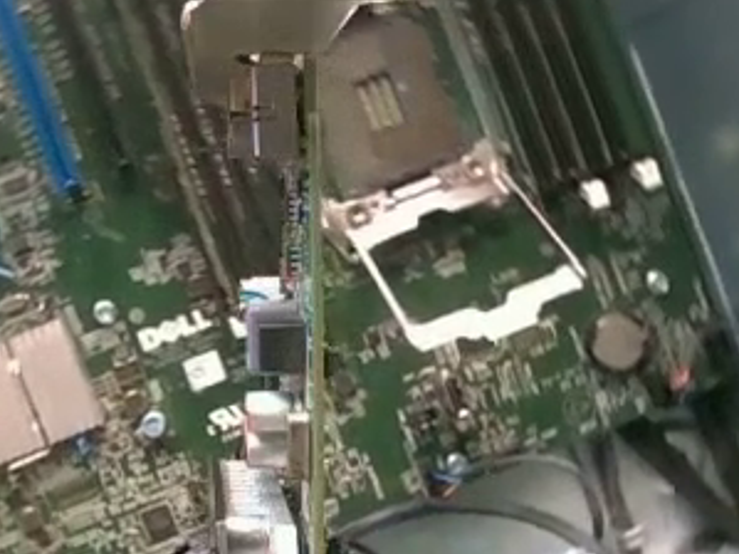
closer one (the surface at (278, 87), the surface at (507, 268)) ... The surface at (278, 87)
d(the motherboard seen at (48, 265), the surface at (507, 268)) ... 169 mm
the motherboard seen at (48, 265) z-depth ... 341 mm
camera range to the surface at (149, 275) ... 348 mm
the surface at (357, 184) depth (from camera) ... 359 mm
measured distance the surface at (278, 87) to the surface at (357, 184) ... 215 mm
